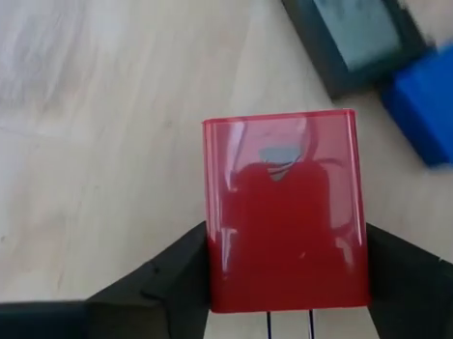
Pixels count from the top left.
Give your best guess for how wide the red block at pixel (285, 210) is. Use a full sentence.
A gripper closing on the red block at pixel (285, 210) needs an opening of about 4.4 centimeters.

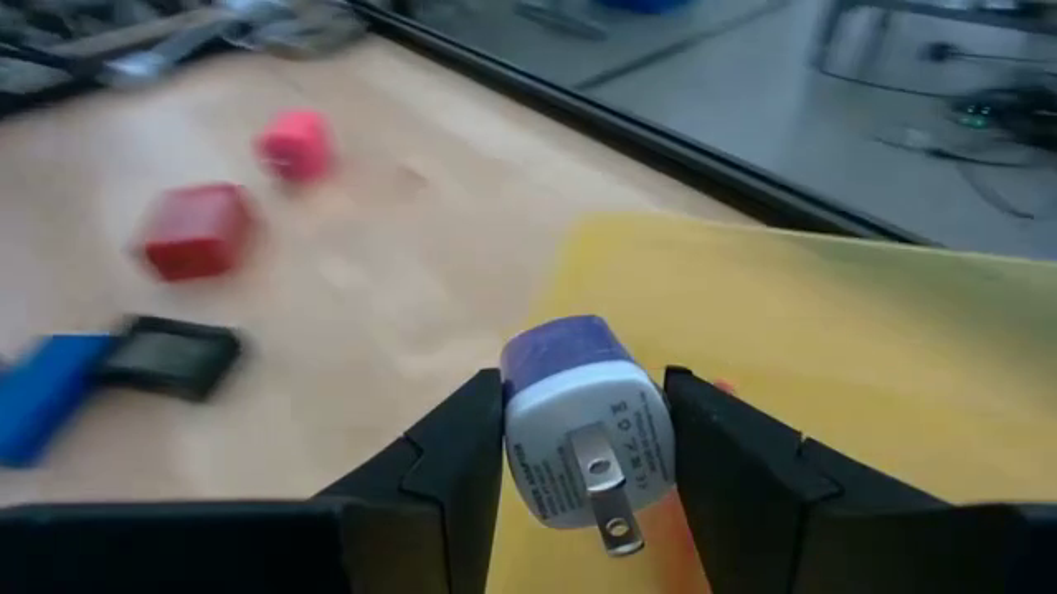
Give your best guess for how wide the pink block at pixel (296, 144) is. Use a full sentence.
A gripper closing on the pink block at pixel (296, 144) needs an opening of about 5.3 centimeters.

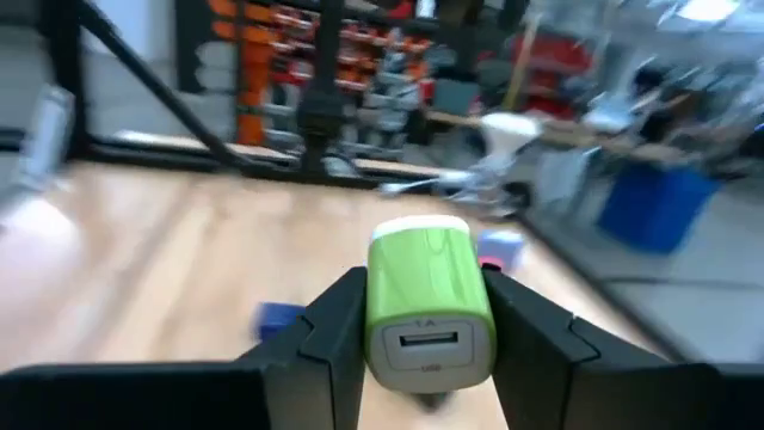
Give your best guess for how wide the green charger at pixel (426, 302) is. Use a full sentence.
A gripper closing on the green charger at pixel (426, 302) needs an opening of about 2.6 centimeters.

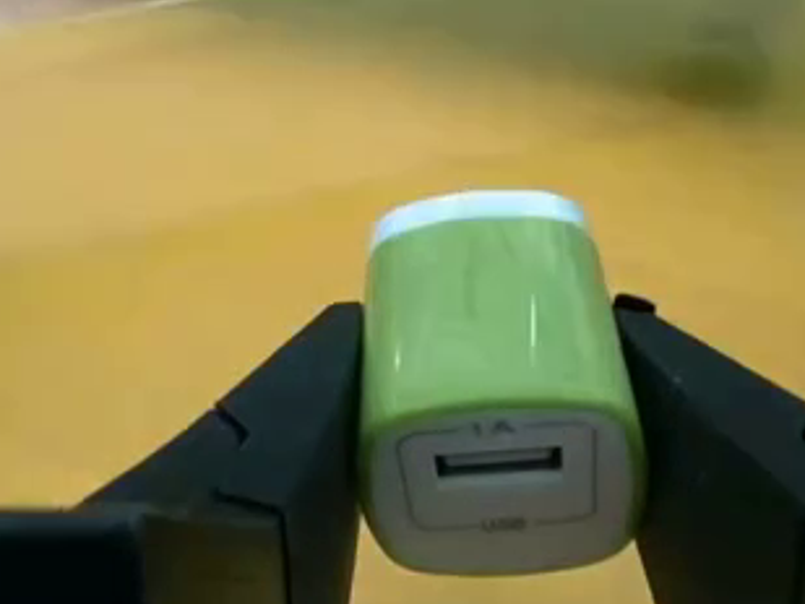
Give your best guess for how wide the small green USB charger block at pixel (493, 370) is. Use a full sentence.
A gripper closing on the small green USB charger block at pixel (493, 370) needs an opening of about 2.6 centimeters.

